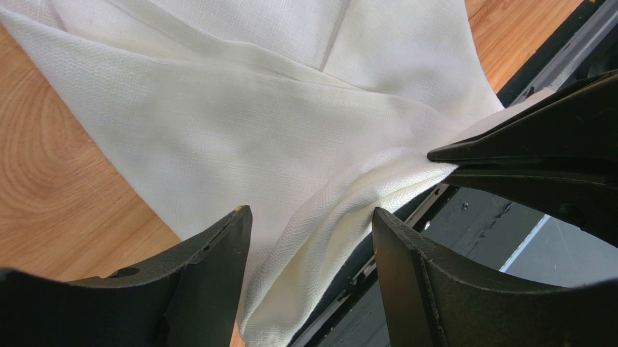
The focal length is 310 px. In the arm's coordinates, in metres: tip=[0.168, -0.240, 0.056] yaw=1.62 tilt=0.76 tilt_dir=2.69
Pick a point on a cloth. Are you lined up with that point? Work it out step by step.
Cloth: pixel (273, 105)
Going straight down, the gripper lands at: (311, 216)
Offset right in the picture ≈ -0.004 m
Offset up in the picture ≈ 0.051 m
Picture right, in the arm's axes = (cos(yaw), sin(yaw)) = (cos(1.62), sin(1.62)) = (-0.049, 0.999)
Picture up, in the arm's axes = (-sin(yaw), cos(yaw)) = (-0.999, -0.049)
Move = offset right · picture right + offset up · picture up = -0.004 · (-0.049, 0.999) + 0.051 · (-0.999, -0.049) = (-0.051, -0.006) m
New position = tip + move = (0.168, -0.240) + (-0.051, -0.006) = (0.117, -0.246) m
Distance to move = √((-0.051)² + (-0.006)²) = 0.051 m
Lined up (within 0.02 m)? 0.051 ≥ 0.02, so no
